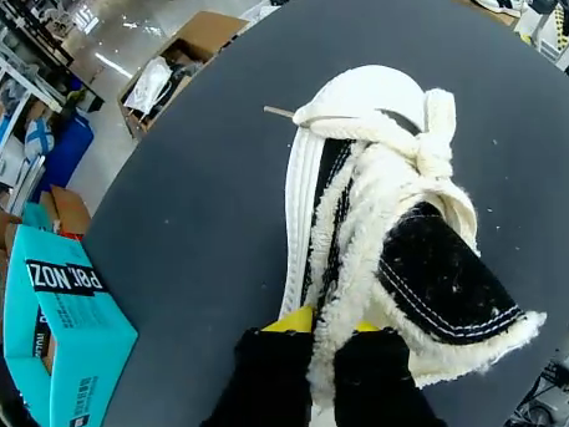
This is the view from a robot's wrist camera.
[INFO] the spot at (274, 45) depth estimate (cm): 37.2
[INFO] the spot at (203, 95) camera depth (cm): 37.7
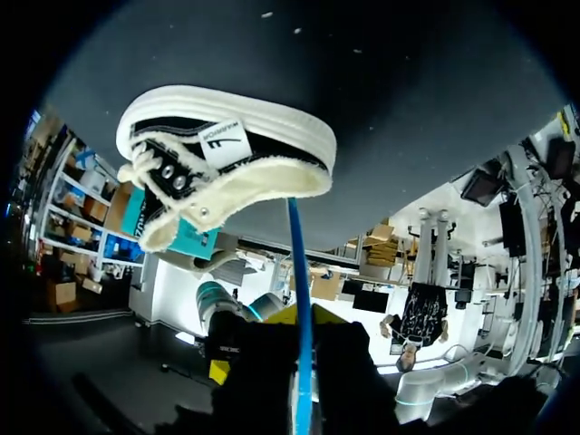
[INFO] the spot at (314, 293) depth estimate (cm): 182.7
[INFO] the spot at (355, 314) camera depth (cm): 312.3
